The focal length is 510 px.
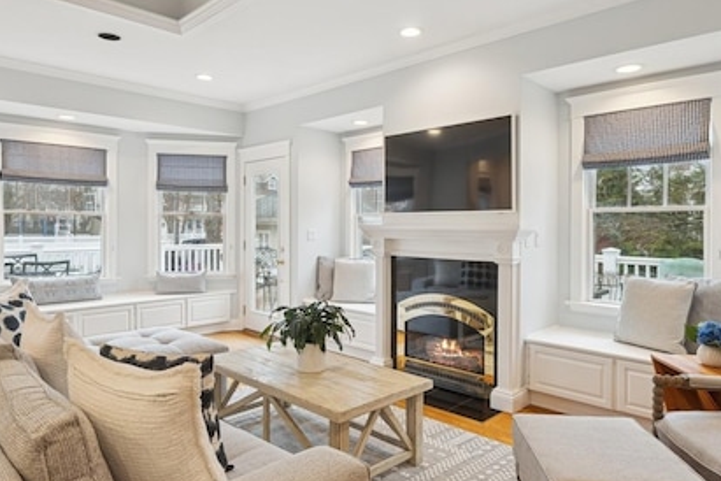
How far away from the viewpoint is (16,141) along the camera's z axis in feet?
15.7

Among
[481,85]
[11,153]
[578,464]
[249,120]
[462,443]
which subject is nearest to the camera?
[578,464]

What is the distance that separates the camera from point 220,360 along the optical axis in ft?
9.99

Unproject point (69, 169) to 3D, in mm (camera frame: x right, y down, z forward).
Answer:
(-2970, -727, 5101)

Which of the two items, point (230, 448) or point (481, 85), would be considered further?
point (481, 85)

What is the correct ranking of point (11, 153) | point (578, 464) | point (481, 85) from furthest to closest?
point (11, 153)
point (481, 85)
point (578, 464)

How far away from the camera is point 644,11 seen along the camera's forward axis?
294 cm

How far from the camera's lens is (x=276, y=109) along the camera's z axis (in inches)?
213

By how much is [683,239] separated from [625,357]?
0.95 metres

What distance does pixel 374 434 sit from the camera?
2.93 metres

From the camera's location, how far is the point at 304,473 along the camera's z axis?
1.36 m

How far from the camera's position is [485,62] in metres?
3.61

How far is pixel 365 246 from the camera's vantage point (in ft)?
18.1

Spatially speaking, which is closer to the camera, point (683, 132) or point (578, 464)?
point (578, 464)

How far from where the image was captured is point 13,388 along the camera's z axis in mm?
1359

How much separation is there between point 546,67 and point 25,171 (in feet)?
15.5

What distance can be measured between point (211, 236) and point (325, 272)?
1.57 meters

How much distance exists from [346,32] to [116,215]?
133 inches

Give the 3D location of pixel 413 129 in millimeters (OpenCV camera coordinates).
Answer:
(416, -890, 4044)

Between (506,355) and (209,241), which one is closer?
(506,355)

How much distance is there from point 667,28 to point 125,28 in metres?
3.36

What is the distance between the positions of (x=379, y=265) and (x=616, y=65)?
7.27 feet

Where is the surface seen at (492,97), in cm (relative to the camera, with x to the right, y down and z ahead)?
(92, -101, 358)
